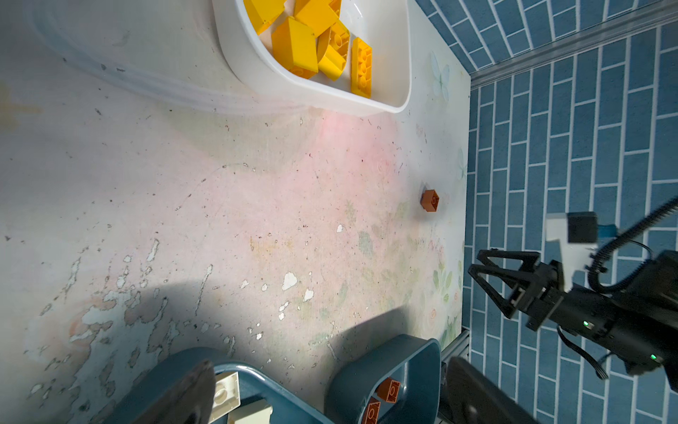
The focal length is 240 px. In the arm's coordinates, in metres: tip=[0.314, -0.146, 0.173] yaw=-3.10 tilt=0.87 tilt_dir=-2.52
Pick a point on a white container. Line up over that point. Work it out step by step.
White container: pixel (375, 21)
Going straight down, the gripper lands at: (196, 289)
Error right in the image ≈ 0.221 m
Error up in the image ≈ 0.316 m
Image right, in the arm's axes = (cos(yaw), sin(yaw)) = (cos(-3.10), sin(-3.10)) = (-0.999, -0.042)
Image up, in the arm's axes = (-sin(yaw), cos(yaw)) = (0.042, -0.999)
Move = error right × image right + error up × image up = 0.221 × (-0.999, -0.042) + 0.316 × (0.042, -0.999) = (-0.208, -0.325) m
New position = tip + move = (0.314, -0.146) + (-0.208, -0.325) = (0.106, -0.471) m
Distance to move = √((-0.208)² + (-0.325)²) = 0.386 m
Lined up before moving (within 0.02 m)? 0.386 ≥ 0.02, so no
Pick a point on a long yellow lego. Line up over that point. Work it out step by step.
Long yellow lego: pixel (361, 52)
Going straight down, the gripper lands at: (196, 289)
Error right in the image ≈ 0.203 m
Error up in the image ≈ 0.273 m
Image right, in the arm's axes = (cos(yaw), sin(yaw)) = (cos(-3.10), sin(-3.10)) = (-0.999, -0.042)
Image up, in the arm's axes = (-sin(yaw), cos(yaw)) = (0.042, -0.999)
Move = error right × image right + error up × image up = 0.203 × (-0.999, -0.042) + 0.273 × (0.042, -0.999) = (-0.191, -0.281) m
New position = tip + move = (0.314, -0.146) + (-0.191, -0.281) = (0.123, -0.427) m
Distance to move = √((-0.191)² + (-0.281)²) = 0.340 m
Lined up before moving (within 0.02 m)? 0.340 ≥ 0.02, so no
